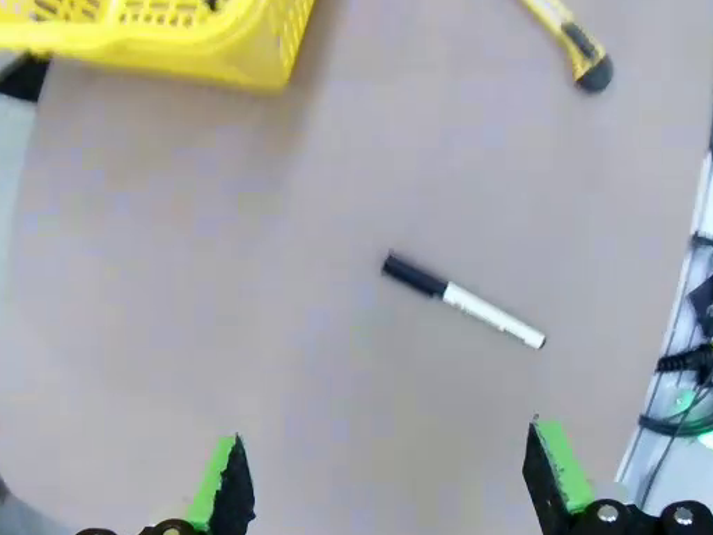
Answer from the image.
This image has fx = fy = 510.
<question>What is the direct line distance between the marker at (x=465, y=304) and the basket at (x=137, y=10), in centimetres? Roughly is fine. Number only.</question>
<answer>38</answer>
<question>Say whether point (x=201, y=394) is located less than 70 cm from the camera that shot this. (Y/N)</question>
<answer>Y</answer>
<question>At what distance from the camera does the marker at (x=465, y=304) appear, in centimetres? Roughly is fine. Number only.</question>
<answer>37</answer>
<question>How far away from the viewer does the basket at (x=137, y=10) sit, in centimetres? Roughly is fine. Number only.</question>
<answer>38</answer>
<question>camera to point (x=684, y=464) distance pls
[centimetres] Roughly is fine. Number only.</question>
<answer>46</answer>
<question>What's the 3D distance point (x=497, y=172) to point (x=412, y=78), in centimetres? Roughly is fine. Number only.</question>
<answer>10</answer>
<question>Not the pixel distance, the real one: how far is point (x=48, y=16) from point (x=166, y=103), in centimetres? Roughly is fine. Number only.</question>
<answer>13</answer>
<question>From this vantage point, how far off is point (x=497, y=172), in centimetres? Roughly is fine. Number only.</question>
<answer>37</answer>
